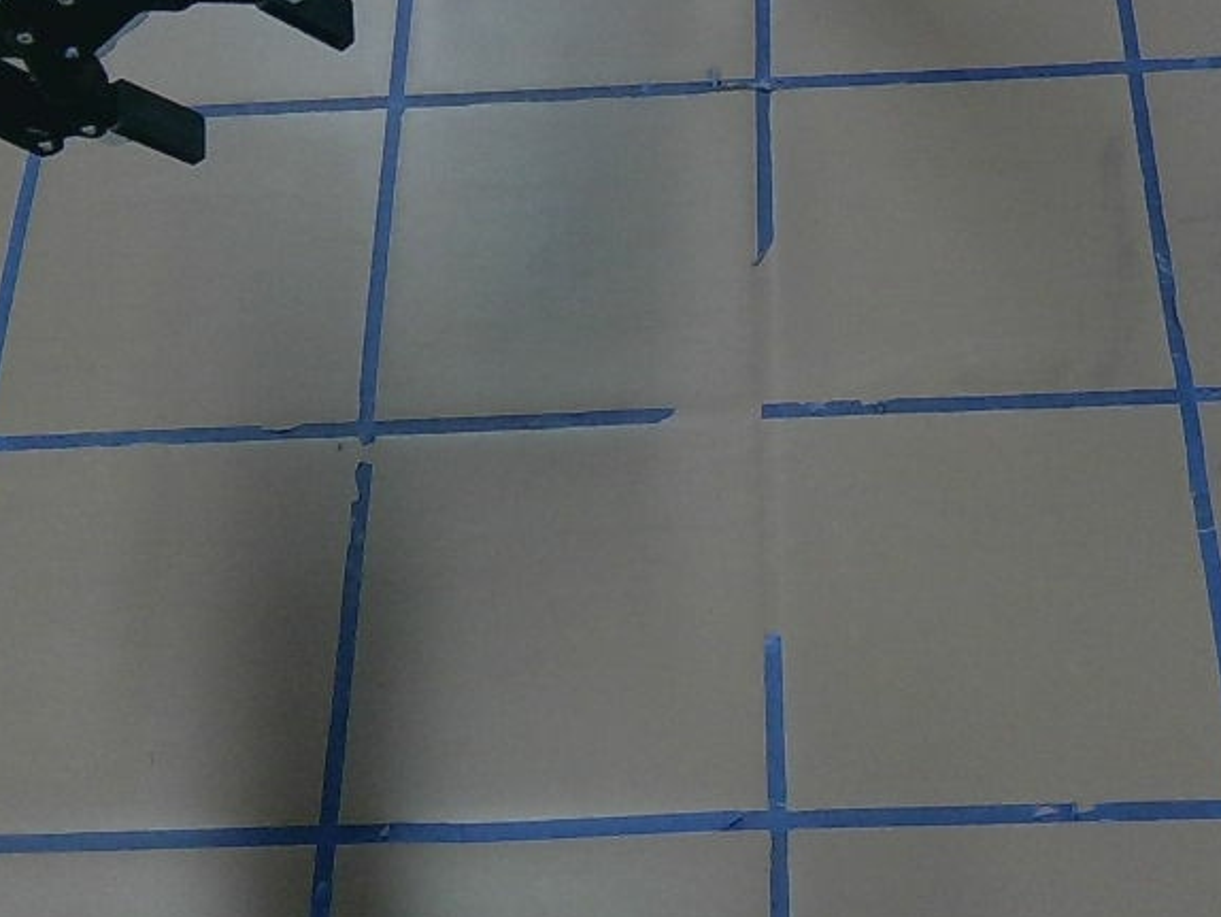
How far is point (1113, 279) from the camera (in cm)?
90.6
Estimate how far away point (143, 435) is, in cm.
90.2
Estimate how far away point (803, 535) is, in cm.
84.6
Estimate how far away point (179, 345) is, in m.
0.927
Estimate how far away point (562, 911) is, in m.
0.773
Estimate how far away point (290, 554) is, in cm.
86.4
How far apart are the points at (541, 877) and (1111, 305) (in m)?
0.470
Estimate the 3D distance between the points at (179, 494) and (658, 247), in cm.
32.5
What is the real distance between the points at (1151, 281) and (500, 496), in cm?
41.3
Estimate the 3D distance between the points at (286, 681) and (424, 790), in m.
0.104
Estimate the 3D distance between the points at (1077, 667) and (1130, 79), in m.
0.395
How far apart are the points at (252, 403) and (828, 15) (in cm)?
45.4
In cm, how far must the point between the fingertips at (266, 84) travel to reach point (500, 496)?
35.2
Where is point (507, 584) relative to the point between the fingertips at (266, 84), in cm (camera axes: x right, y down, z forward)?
4.7, 21.8, 28.5
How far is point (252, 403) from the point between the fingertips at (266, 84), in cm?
38.0
